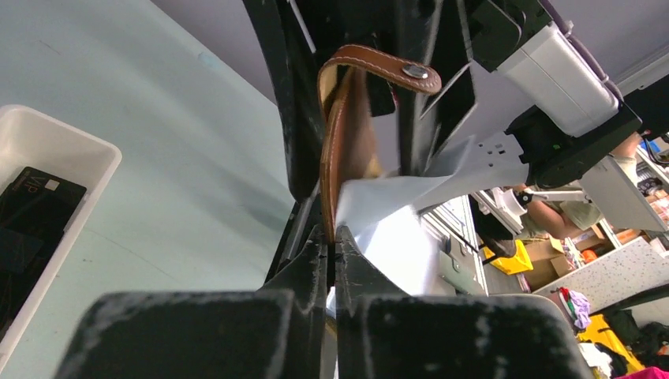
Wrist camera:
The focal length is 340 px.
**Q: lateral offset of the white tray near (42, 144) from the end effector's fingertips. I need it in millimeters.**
286 millimeters left.

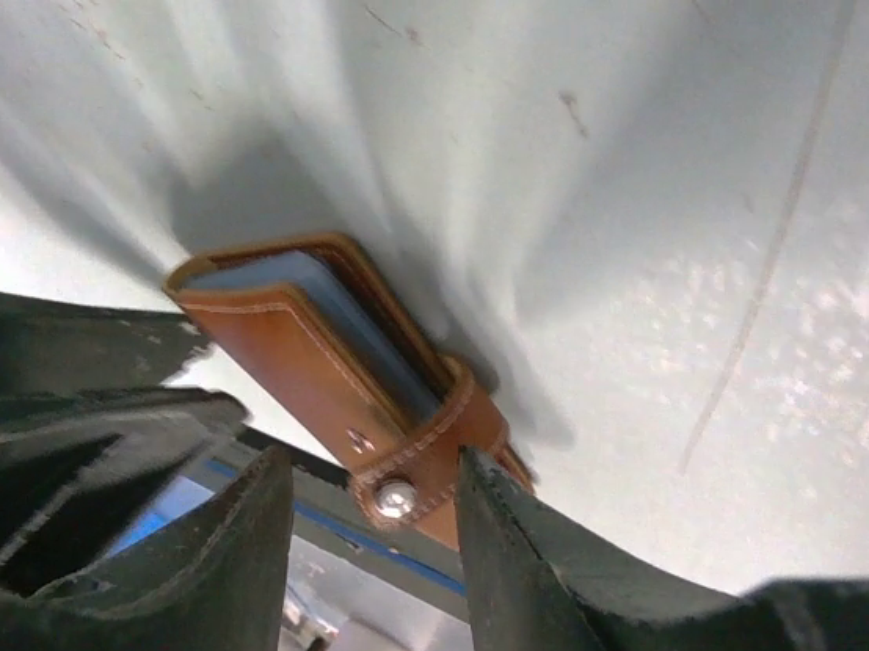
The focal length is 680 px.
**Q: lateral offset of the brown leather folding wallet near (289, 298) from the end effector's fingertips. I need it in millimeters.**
17 millimeters left.

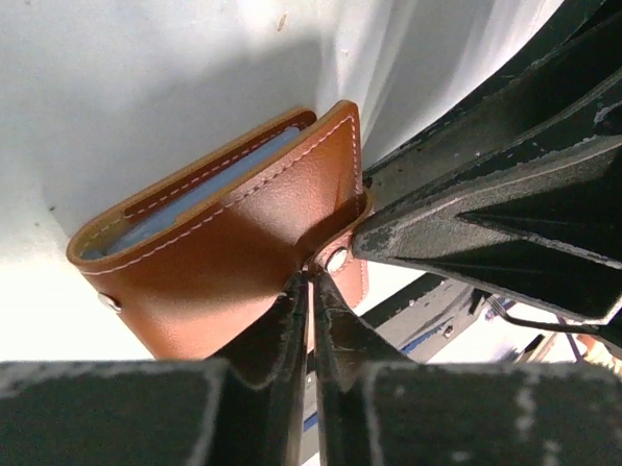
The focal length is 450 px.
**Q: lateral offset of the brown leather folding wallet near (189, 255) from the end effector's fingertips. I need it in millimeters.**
29 millimeters left.

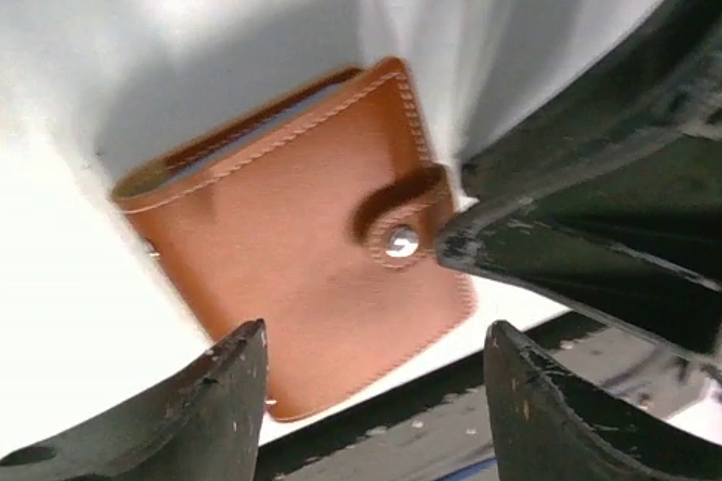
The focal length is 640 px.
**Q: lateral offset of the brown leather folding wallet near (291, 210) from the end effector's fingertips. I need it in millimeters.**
22 millimeters left.

